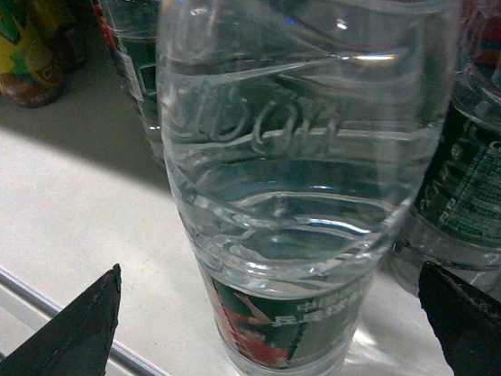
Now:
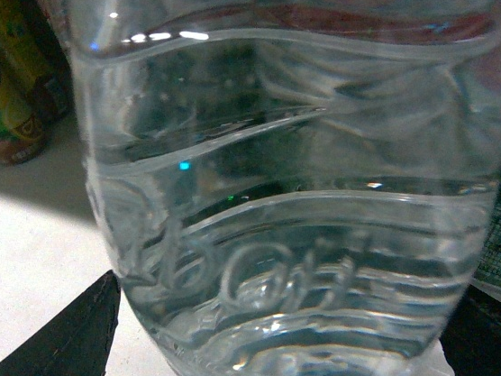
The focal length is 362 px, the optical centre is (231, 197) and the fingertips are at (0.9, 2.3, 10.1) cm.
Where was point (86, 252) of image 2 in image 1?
[99, 191]
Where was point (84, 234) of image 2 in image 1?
[96, 177]
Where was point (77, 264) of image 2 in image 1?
[91, 201]
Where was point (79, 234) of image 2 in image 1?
[92, 176]
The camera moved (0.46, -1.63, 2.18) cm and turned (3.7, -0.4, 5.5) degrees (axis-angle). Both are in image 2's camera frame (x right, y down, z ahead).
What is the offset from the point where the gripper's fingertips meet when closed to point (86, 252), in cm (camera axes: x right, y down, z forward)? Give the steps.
In image 1: (99, 191)
Lens distortion: small
Corrected for the turn = (99, 191) rotated by (-3.7, 0.4, -5.5) degrees = (103, 227)
Shift in y = 227 − 252 = -25 px
Pixels from centre = 227 − 197 = 30 px
Depth = (focal length × move down − pixels from centre × move ahead) ÷ shift = (362 × (-1.63) − 30 × 2.18) ÷ (-25) = (-590.06 − 65.4) ÷ (-25) = -655.46 ÷ (-25) = 26.2 cm
Right of the camera = (x − centre x) × depth ÷ focal length = (86 − 231) × 26.2 ÷ 362 = -10.5 cm
Down from the camera = (y − centre y) × depth ÷ focal length = (252 − 197) × 26.2 ÷ 362 = 4.0 cm
Offset = (right, down, depth) − fingertips = (-10.5, 4.0, 26.2) − (0.9, 2.3, 10.1) = (-11.4, 1.7, 16.1) cm
Would the fingertips close on that exact spot? no
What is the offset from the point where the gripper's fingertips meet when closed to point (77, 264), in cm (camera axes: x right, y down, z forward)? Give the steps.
In image 1: (91, 201)
Lens distortion: small
Corrected for the turn = (91, 201) rotated by (-3.7, 0.4, -5.5) degrees = (95, 238)
Shift in y = 238 − 264 = -26 px
Pixels from centre = 238 − 197 = 41 px
Depth = (focal length × move down − pixels from centre × move ahead) ÷ shift = (362 × (-1.63) − 41 × 2.18) ÷ (-26) = (-590.06 − 89.38) ÷ (-26) = -679.44 ÷ (-26) = 26.1 cm
Right of the camera = (x − centre x) × depth ÷ focal length = (77 − 231) × 26.1 ÷ 362 = -11.1 cm
Down from the camera = (y − centre y) × depth ÷ focal length = (264 − 197) × 26.1 ÷ 362 = 4.8 cm
Offset = (right, down, depth) − fingertips = (-11.1, 4.8, 26.1) − (0.9, 2.3, 10.1) = (-12.0, 2.5, 16.0) cm
Would the fingertips close on that exact spot? no
